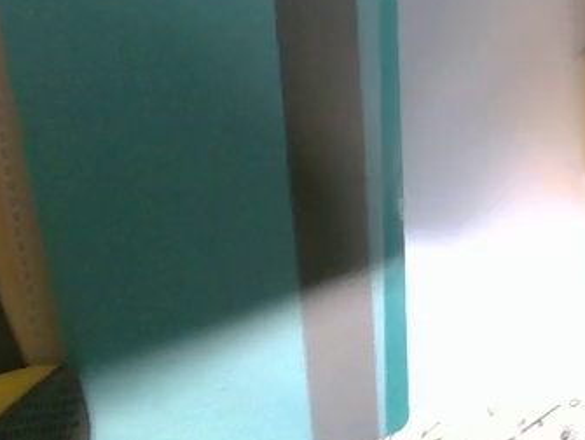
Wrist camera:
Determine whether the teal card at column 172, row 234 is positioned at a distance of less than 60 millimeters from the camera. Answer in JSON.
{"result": false}
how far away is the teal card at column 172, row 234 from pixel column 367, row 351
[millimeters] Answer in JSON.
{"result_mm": 48}
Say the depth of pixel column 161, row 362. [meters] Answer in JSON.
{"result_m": 0.108}
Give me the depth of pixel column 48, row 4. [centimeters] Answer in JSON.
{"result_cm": 8.6}
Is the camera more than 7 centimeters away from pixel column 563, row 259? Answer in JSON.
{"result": true}
